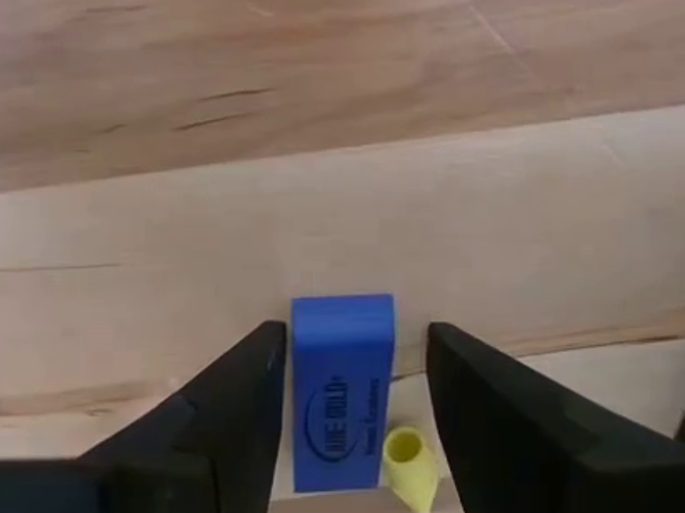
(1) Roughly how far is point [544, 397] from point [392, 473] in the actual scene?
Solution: ~2.3 in.
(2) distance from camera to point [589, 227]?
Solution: ~4.1 in.
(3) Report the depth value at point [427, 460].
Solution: ~4.9 in.
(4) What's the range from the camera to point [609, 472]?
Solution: ~2.2 in.
